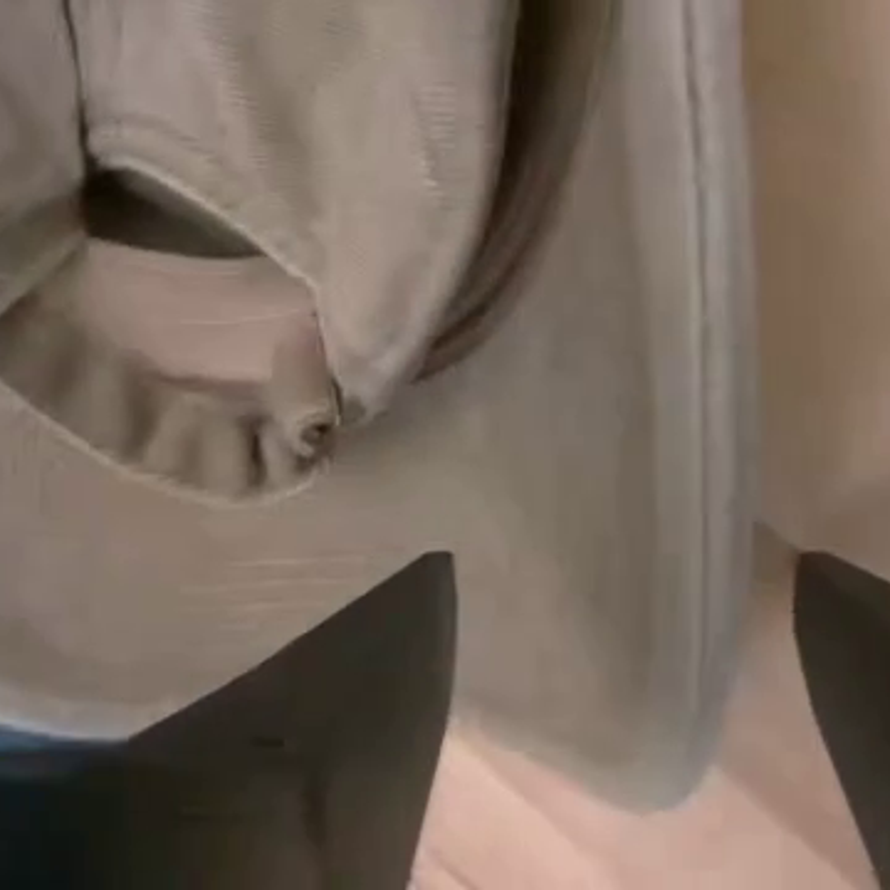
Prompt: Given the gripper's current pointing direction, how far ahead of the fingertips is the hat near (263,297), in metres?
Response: The hat near (263,297): 0.031 metres.

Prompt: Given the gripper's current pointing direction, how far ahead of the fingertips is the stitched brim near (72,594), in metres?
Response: The stitched brim near (72,594): 0.033 metres.

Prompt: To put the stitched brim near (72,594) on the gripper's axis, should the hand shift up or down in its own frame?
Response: Move down.

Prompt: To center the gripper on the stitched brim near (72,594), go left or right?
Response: Left.

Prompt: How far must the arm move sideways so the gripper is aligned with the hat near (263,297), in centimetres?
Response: Something like 5.7 centimetres to the left.

